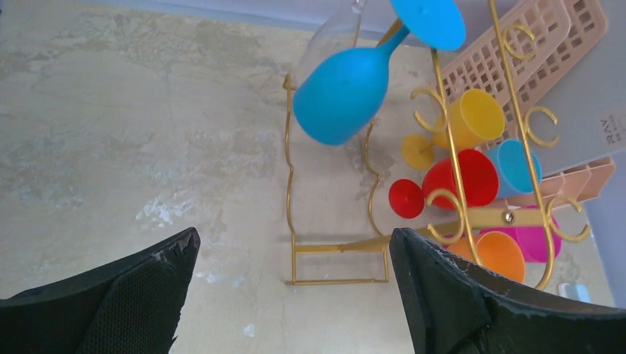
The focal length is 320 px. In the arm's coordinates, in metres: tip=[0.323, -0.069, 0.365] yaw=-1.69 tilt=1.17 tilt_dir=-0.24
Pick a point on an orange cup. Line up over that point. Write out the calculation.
Orange cup: at (498, 250)
Going straight down, the gripper lands at: (242, 268)
Offset right in the picture ≈ 0.343 m
Offset up in the picture ≈ 0.024 m
Picture right, in the arm's axes = (cos(yaw), sin(yaw)) = (cos(-1.69), sin(-1.69)) = (-0.119, -0.993)
Picture up, in the arm's axes = (-sin(yaw), cos(yaw)) = (0.993, -0.119)
Move = offset right * picture right + offset up * picture up = 0.343 * (-0.119, -0.993) + 0.024 * (0.993, -0.119) = (-0.017, -0.343) m
New position = tip + move = (0.323, -0.069) + (-0.017, -0.343) = (0.306, -0.412) m
Length of the move = sqrt((-0.017)^2 + (-0.343)^2) = 0.343 m
Lined up before the move (within 0.02 m)? 0.343 >= 0.02, so no
